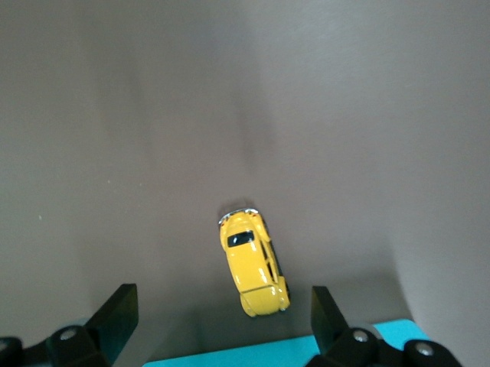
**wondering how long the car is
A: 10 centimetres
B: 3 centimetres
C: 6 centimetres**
A

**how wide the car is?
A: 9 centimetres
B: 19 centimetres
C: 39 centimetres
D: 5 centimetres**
D

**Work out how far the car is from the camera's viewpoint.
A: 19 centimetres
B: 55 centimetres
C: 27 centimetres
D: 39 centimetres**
C

